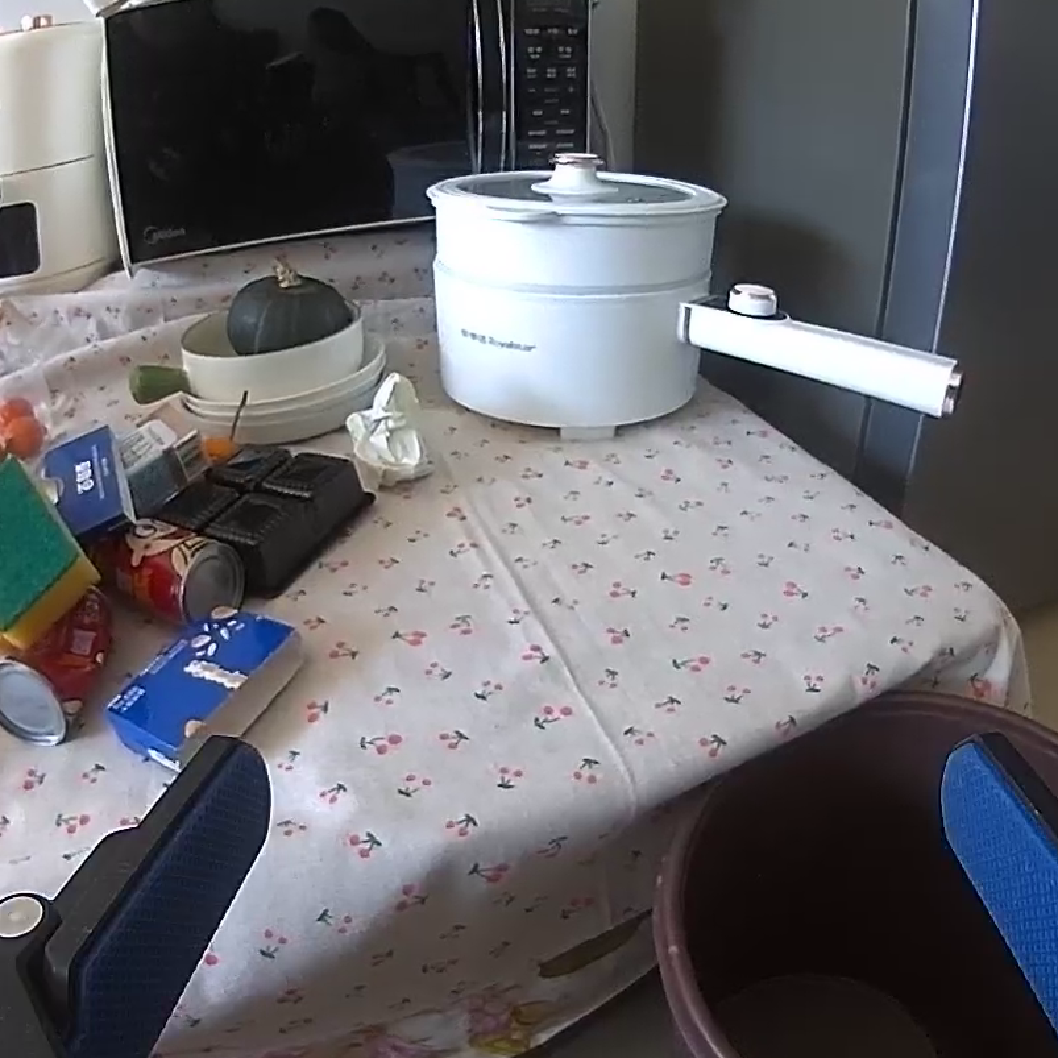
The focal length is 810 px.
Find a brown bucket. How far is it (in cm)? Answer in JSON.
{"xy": [882, 954], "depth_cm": 49.3}
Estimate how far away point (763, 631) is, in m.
0.415
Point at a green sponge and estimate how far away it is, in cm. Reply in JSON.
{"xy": [16, 552], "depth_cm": 33.1}
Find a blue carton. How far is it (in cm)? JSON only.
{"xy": [203, 685], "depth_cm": 33.4}
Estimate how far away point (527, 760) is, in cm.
33.2
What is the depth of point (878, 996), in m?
0.495
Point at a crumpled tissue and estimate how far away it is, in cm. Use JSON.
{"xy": [390, 434], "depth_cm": 52.2}
